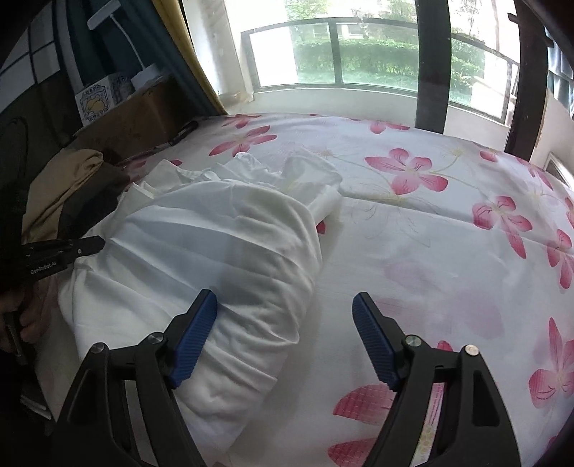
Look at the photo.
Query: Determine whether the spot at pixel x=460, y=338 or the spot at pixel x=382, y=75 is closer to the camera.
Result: spot at pixel x=460, y=338
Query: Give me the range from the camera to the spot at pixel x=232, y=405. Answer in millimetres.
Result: 80
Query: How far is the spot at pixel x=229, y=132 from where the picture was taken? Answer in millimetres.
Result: 357
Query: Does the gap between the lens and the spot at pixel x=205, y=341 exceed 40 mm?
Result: yes
